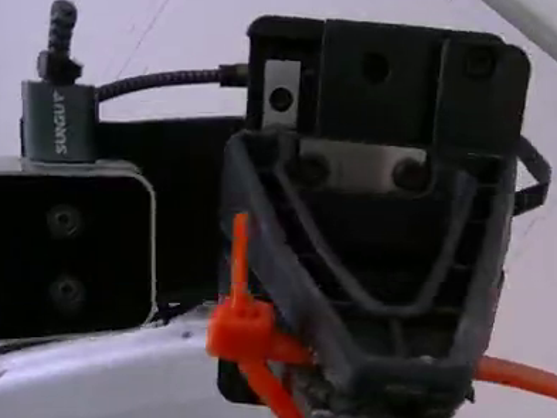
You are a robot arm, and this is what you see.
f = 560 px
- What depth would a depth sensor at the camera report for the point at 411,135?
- It's roughly 13.2 cm from the lens.
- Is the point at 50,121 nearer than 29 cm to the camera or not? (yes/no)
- yes
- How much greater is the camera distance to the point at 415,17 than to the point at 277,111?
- Around 62.6 cm, I think.
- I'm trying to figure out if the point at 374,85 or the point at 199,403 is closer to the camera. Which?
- Looks like the point at 374,85.
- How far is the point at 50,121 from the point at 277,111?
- My estimate is 5.4 cm.
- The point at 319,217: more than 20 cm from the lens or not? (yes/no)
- no
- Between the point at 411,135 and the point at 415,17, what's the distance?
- approx 69.9 cm
